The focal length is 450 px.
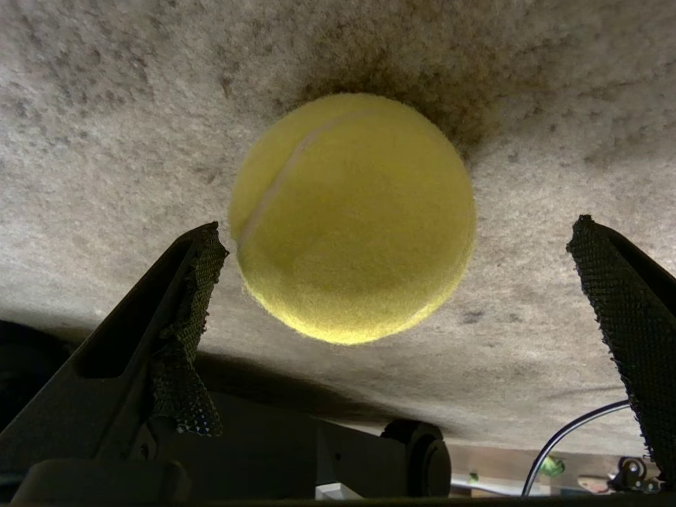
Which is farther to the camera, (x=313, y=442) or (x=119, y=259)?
(x=313, y=442)

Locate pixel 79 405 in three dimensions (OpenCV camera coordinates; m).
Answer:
(-0.040, 0.024, 0.072)

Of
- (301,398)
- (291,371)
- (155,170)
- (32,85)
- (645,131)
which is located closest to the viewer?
(645,131)

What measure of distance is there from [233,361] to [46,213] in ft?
0.92

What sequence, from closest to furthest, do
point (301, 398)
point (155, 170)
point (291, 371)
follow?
point (155, 170), point (291, 371), point (301, 398)

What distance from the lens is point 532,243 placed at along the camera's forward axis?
0.18m

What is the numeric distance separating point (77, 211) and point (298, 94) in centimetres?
14.6

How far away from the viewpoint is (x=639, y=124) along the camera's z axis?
0.12 metres

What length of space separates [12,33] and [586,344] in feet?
0.97

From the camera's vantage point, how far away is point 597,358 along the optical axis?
0.28 metres

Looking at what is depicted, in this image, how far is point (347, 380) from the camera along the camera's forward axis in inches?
18.15

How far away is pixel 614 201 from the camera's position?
0.14 meters

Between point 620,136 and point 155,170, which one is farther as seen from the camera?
point 155,170

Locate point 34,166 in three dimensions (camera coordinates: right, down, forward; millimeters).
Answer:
(-122, -35, 189)

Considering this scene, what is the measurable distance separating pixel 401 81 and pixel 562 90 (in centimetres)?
4.0

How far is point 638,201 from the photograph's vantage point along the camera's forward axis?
143 mm

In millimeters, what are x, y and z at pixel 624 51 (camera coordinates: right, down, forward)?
(64, -45, 99)

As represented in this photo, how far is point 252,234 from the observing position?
0.362 ft

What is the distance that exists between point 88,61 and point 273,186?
72 millimetres

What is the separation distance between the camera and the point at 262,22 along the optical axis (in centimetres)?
10.9

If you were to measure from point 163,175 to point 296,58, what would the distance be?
8.6 cm

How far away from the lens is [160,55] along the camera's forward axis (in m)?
0.12

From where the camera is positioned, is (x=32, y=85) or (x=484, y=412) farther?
(x=484, y=412)
